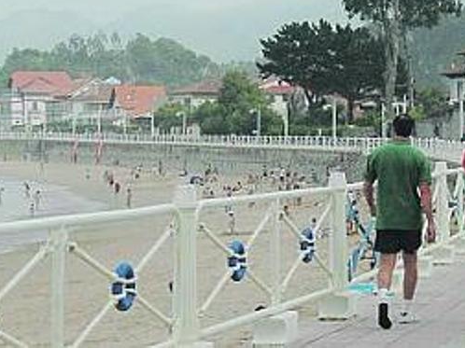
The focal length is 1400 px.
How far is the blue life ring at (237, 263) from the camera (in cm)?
978.1
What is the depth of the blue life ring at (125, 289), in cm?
808.6
